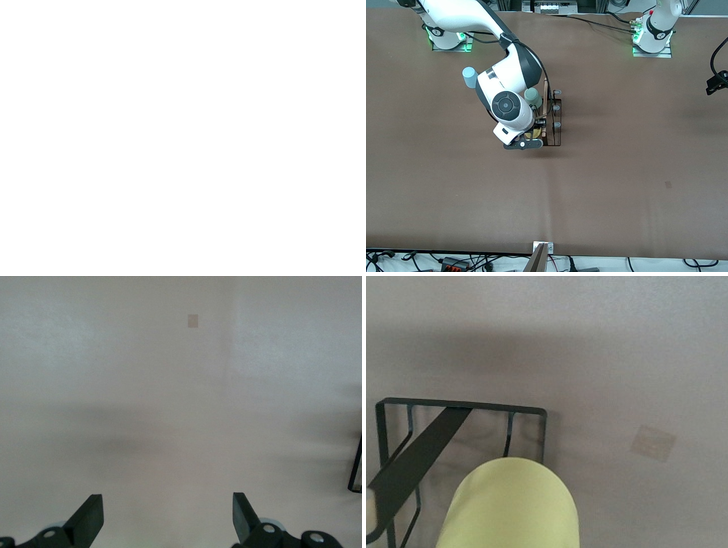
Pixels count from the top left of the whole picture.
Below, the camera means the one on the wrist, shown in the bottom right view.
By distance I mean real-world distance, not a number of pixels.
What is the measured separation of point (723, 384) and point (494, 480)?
0.192 meters

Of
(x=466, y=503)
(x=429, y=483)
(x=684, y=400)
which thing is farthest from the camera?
(x=429, y=483)

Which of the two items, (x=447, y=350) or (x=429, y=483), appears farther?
(x=429, y=483)

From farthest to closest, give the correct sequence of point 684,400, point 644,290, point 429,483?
point 429,483 → point 684,400 → point 644,290

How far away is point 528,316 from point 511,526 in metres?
0.173

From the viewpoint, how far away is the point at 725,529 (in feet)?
1.057

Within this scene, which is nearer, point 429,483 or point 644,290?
point 644,290

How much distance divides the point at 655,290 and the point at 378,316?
19.8 cm

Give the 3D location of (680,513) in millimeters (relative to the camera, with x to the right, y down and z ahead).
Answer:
(109, 83, 320)

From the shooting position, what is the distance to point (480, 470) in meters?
0.206

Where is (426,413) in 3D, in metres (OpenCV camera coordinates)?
(-0.094, 0.001, 0.300)

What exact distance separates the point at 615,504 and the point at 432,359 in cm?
18.5

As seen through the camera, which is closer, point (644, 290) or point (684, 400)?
point (644, 290)

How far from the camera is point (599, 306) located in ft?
0.910

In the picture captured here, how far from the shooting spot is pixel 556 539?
0.151m

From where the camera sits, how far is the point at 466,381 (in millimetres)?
295

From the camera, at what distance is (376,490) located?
6.14 inches

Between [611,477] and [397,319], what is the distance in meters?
0.202

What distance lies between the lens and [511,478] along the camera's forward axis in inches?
7.41

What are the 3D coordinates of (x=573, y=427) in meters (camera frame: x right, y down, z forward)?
(0.020, 0.012, 0.302)

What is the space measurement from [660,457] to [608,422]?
5.0cm

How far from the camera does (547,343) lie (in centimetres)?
28.5

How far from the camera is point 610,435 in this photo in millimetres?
303
